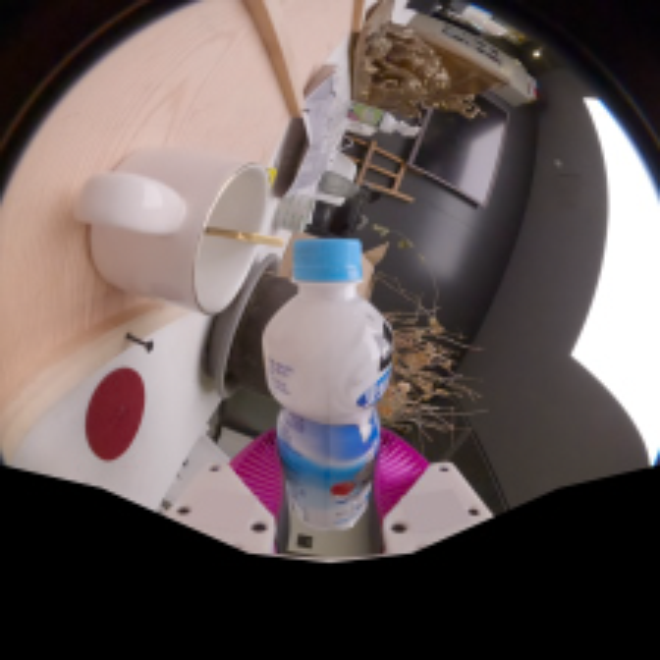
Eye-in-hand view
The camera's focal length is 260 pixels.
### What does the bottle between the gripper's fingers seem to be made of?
Plastic

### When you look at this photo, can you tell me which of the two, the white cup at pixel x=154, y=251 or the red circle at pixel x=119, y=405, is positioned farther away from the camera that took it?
red circle

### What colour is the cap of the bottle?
The bottle's cap is light blue.

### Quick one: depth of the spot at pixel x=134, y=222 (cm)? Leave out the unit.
6.1

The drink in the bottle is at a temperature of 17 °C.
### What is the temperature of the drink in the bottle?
The drink in the bottle is at 17 °C.

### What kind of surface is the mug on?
The mug is on a pale, wood-grain surface.

